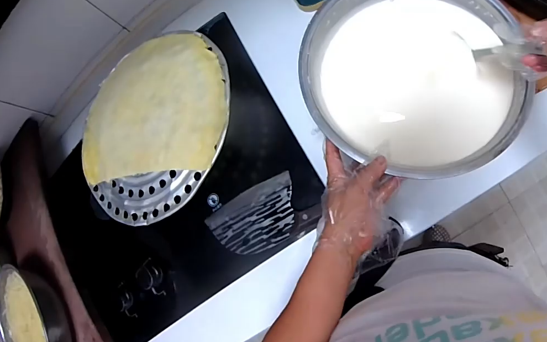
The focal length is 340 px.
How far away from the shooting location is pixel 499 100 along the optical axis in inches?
14.55

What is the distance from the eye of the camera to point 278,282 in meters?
0.488

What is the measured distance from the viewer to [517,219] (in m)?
1.029

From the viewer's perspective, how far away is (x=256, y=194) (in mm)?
518

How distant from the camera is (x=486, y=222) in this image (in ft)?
3.528

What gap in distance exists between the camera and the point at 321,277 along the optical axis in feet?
1.020

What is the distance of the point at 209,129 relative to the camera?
44.8 centimetres

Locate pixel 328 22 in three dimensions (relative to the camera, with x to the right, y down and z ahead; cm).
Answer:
(5.7, -19.5, 41.3)

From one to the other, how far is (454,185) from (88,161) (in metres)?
0.596

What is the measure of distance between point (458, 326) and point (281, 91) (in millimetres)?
437

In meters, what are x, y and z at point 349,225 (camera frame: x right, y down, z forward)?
(0.075, 0.053, 0.325)

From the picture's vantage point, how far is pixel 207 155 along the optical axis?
44.4 cm

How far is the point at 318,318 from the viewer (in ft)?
0.960

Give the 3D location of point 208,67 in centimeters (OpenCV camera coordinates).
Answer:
(-10.0, -14.6, 46.4)
